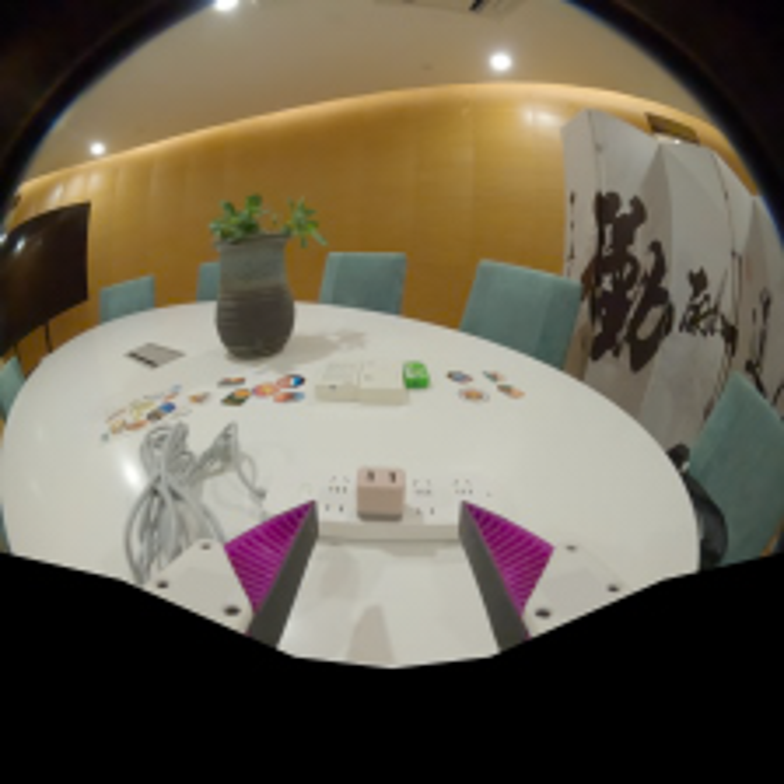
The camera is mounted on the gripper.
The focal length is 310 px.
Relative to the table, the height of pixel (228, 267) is 22 cm.
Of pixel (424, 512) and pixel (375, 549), pixel (424, 512) is higher.
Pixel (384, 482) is 7 cm above the table.
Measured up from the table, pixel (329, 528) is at 2 cm.
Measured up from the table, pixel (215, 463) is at 0 cm.
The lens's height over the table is 25 cm.
